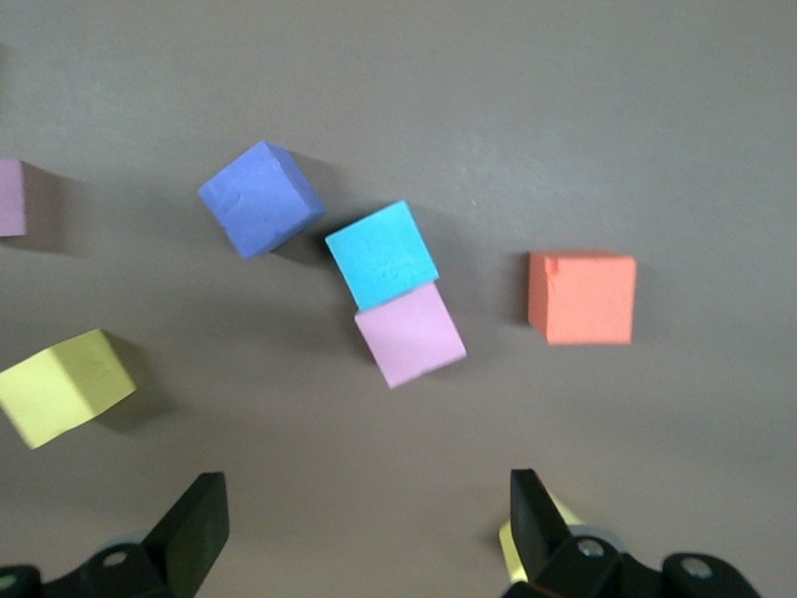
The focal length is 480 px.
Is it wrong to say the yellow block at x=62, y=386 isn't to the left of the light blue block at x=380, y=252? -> yes
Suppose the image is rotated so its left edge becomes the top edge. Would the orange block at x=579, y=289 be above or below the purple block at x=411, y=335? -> below
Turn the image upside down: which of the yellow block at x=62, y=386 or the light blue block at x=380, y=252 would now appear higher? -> the yellow block
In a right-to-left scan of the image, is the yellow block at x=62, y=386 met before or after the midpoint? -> after
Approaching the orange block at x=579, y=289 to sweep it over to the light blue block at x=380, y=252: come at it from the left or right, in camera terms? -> right
